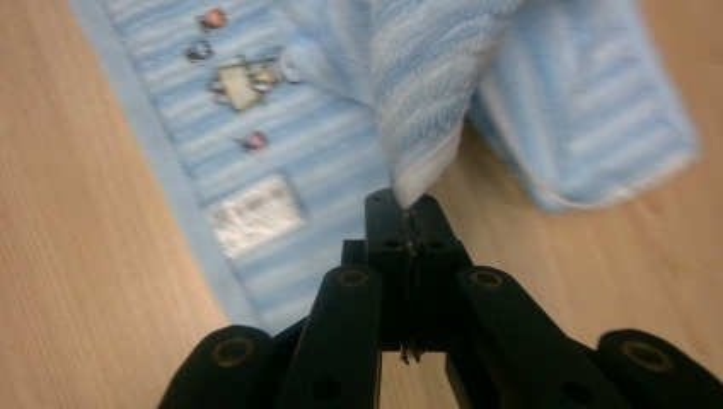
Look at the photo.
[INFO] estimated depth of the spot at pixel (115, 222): 17 centimeters.
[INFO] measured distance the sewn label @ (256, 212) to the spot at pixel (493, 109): 13 centimeters.
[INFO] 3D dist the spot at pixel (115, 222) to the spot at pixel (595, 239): 24 centimeters.
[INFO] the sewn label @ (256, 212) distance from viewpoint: 18 centimeters.
